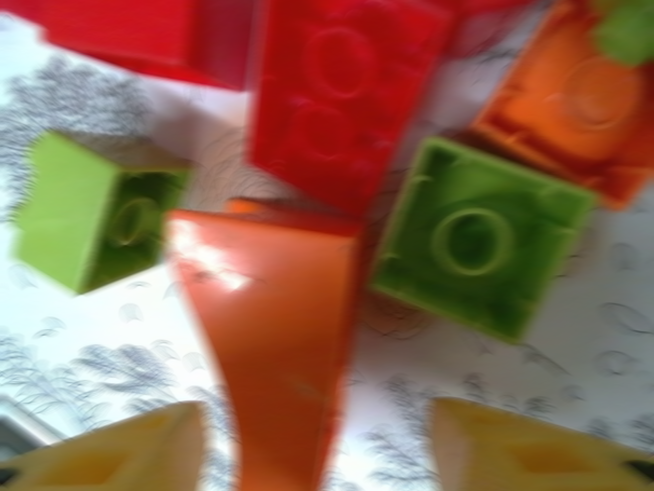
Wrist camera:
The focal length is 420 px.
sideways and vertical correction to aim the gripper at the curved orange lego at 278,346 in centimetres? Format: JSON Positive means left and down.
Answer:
{"left_cm": 0.8, "down_cm": -2.0}
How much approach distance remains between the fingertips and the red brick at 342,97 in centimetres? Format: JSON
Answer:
{"result_cm": 1.8}
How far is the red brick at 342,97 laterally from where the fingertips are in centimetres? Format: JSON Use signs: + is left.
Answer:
{"left_cm": -0.5}
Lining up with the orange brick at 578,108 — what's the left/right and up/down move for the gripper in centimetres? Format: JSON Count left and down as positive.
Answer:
{"left_cm": -4.9, "down_cm": -6.4}
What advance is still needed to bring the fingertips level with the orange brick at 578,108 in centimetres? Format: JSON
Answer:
{"result_cm": 1.2}
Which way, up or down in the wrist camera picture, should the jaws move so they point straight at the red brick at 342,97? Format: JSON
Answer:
{"result": "up"}
